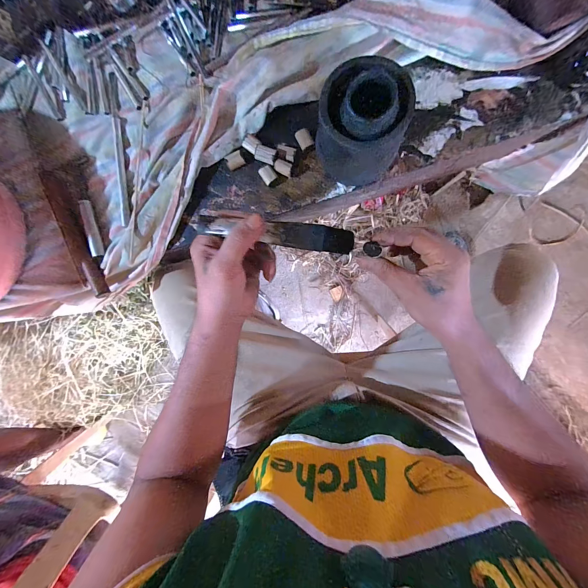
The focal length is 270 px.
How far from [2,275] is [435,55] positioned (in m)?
0.693

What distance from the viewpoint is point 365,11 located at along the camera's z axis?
1.160 feet

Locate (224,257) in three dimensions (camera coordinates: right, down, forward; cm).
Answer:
(-6.6, -3.5, 26.0)

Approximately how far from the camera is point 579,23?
1.008 ft

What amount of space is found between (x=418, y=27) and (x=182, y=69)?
1.103 ft

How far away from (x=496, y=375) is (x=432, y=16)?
17.69 inches

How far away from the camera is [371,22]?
357mm

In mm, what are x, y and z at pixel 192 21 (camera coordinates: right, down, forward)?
(-148, -399, 399)

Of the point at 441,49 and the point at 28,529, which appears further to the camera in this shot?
the point at 28,529

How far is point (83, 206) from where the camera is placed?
425 mm

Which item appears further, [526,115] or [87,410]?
[87,410]

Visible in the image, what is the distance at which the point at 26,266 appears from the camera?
17.28 inches

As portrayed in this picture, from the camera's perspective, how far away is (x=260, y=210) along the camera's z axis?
41.1 cm

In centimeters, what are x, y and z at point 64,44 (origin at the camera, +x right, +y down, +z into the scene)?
(-35.6, -38.7, 42.5)

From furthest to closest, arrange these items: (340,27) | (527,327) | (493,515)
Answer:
(527,327) > (340,27) > (493,515)

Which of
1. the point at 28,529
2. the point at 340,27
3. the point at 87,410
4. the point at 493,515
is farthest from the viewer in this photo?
the point at 87,410

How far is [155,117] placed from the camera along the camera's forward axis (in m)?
0.415

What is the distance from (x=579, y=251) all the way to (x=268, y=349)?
2.890ft

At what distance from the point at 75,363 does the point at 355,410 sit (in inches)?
33.41

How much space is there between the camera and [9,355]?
2.437 feet

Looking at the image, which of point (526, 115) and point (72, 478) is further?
point (72, 478)

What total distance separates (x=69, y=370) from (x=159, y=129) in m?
0.767

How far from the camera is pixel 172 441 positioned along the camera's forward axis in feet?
0.996
